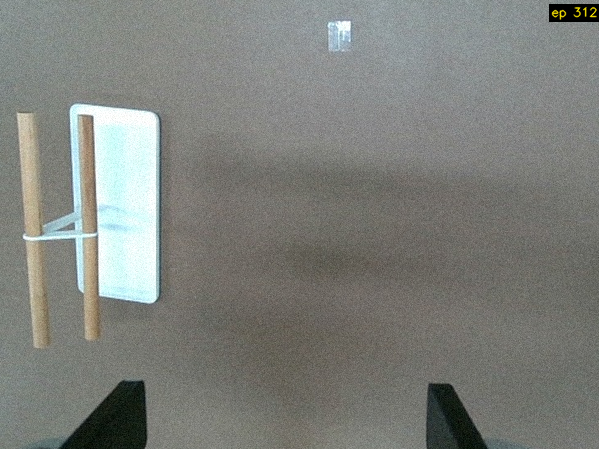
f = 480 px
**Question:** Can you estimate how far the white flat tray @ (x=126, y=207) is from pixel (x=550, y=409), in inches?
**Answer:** Roughly 22.9 inches

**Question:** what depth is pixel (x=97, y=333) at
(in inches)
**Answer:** Roughly 20.9 inches

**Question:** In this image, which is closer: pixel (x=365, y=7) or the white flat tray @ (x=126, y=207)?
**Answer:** Pixel (x=365, y=7)

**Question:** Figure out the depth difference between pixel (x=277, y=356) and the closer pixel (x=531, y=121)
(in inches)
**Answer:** Roughly 5.2 inches

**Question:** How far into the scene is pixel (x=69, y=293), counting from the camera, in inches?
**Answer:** Roughly 25.5 inches

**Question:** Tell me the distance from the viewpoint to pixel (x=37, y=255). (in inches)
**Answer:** Roughly 18.9 inches

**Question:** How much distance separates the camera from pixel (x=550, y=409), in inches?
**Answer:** Roughly 23.0 inches

